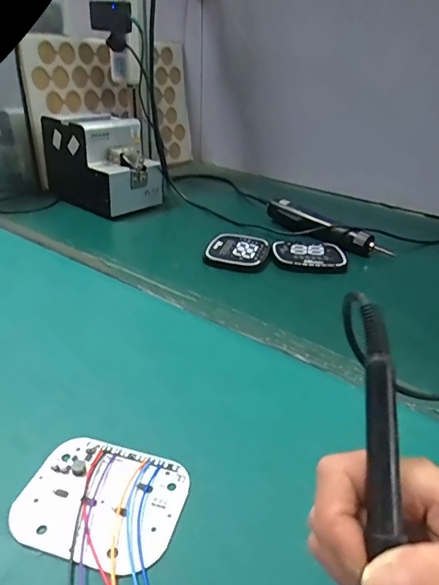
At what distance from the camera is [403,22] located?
56.3 centimetres

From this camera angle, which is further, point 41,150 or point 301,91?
point 301,91

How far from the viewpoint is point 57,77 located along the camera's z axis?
2.751 ft

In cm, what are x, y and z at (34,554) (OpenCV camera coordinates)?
(-10.8, 15.3, 25.8)

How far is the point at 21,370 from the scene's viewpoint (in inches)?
15.38

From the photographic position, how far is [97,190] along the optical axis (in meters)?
0.76

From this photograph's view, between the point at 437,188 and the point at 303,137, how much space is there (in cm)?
37.2

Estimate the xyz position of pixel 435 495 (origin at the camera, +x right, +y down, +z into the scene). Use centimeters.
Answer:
(8.9, 8.4, 18.2)

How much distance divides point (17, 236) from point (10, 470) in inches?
16.90

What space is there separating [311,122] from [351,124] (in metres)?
0.13

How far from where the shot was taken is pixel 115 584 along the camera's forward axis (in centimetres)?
24.5

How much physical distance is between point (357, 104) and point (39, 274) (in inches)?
27.93

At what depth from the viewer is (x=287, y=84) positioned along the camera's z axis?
3.494ft

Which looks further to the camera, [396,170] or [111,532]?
[396,170]

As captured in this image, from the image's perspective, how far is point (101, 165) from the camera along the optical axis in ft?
2.46

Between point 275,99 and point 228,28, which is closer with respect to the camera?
point 228,28

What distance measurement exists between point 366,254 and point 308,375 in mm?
334

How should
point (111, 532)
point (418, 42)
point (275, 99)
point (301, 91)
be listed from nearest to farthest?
point (111, 532) < point (418, 42) < point (301, 91) < point (275, 99)

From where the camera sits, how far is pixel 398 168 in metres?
0.99

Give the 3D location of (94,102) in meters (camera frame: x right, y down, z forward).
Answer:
(-0.262, -0.399, 0.925)

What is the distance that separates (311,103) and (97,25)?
1.611ft

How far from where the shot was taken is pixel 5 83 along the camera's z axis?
112.3cm

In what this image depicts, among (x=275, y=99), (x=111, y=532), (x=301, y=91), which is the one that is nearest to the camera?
(x=111, y=532)
